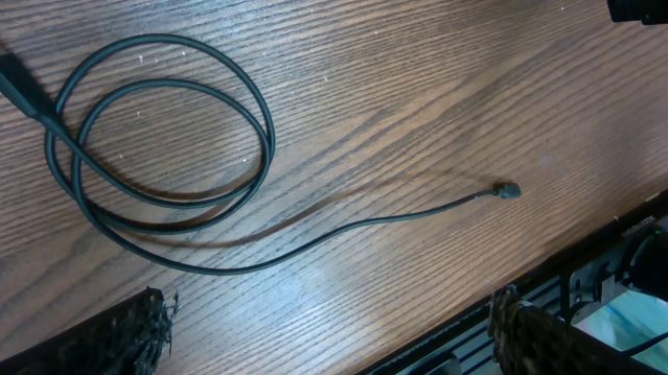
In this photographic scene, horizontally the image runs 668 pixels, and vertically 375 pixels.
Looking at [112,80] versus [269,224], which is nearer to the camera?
[112,80]

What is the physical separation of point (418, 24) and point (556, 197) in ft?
0.71

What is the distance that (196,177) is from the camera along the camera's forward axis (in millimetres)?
194

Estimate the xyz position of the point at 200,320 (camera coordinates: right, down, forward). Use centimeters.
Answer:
(-8.8, 8.7, 22.2)

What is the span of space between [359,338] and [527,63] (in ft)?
0.83

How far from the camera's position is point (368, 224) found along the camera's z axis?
24.7 centimetres

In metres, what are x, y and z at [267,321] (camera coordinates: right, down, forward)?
(-0.048, 0.095, 0.240)

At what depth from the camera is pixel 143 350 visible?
0.09 meters

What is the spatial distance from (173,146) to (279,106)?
6.3cm

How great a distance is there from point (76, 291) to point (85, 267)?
0.02 meters

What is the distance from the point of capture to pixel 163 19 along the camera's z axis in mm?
167

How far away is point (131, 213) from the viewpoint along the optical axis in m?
0.19

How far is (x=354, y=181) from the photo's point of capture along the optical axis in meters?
0.23

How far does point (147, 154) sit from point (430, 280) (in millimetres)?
231

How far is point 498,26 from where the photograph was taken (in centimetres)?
23.7

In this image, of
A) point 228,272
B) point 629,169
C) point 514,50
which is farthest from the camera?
point 629,169

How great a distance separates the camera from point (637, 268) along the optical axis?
0.32 m

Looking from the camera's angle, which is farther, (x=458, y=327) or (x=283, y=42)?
(x=458, y=327)

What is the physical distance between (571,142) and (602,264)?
0.13 meters

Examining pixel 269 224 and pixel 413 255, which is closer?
pixel 269 224

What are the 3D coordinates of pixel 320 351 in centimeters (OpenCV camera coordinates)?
(-1.1, 12.9, 26.6)

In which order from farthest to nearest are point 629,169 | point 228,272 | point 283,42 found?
point 629,169
point 228,272
point 283,42

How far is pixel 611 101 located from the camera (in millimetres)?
303
